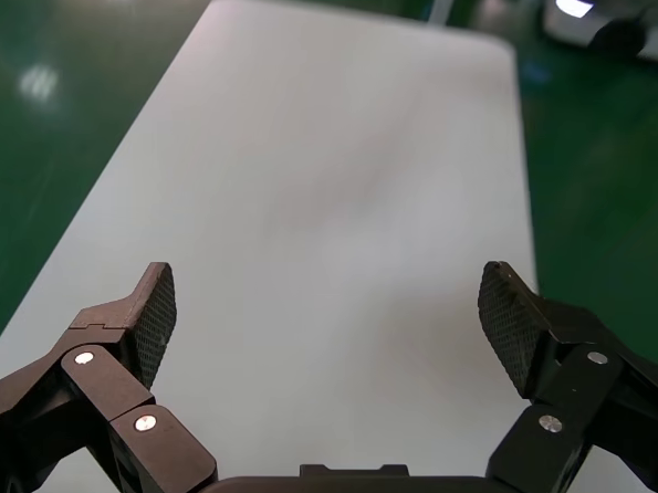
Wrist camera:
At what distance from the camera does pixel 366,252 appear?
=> 606 mm
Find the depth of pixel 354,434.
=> 486 mm
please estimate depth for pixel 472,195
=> 688 mm
